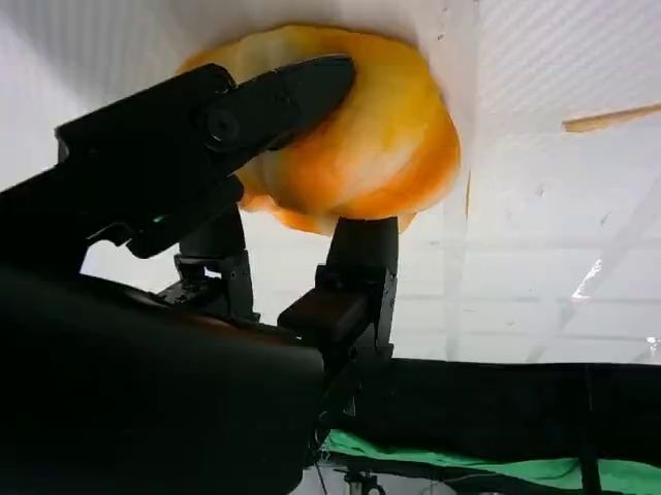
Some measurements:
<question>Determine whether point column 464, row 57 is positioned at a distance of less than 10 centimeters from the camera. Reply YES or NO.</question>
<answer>NO</answer>
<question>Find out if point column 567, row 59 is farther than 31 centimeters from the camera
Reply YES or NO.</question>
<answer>NO</answer>
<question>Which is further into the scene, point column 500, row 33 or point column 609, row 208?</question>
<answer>point column 609, row 208</answer>
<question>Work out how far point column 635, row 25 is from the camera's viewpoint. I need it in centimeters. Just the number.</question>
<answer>11.5</answer>
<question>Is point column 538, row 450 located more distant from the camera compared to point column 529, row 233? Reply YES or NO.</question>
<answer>YES</answer>
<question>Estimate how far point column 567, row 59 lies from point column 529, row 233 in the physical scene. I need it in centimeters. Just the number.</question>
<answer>11.2</answer>
